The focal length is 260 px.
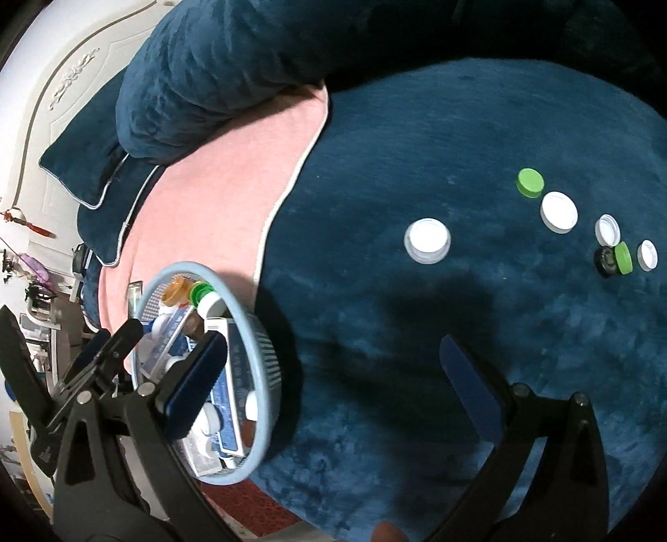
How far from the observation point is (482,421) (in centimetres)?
6.4

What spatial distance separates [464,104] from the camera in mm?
244

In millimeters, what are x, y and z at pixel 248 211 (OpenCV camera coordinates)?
(-111, -76, 337)

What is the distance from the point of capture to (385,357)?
21.0 cm

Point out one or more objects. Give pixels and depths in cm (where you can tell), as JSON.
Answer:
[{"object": "lone white cap", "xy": [427, 241], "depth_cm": 20.3}, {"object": "blanket", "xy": [217, 175], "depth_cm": 40.9}, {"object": "large white cap", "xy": [559, 212]}, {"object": "basket", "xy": [267, 363], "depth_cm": 19.9}, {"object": "tilted white cap", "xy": [608, 229]}, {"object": "black cap", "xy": [605, 261]}]

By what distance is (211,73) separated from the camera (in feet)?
0.959

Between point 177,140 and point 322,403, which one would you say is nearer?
point 322,403

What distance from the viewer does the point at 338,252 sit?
260mm

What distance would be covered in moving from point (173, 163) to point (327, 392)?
64.0cm

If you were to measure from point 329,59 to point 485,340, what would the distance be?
39.6cm

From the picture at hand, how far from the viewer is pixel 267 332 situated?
0.273 meters

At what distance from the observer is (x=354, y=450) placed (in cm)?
19.7

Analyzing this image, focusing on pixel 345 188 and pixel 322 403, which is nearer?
pixel 322 403

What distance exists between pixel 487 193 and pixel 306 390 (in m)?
0.264

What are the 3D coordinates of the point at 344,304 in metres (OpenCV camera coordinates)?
(0.015, 0.036, 0.241)

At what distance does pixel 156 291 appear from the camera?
0.280m

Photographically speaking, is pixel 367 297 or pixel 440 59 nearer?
pixel 367 297

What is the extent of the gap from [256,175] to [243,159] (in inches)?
2.59
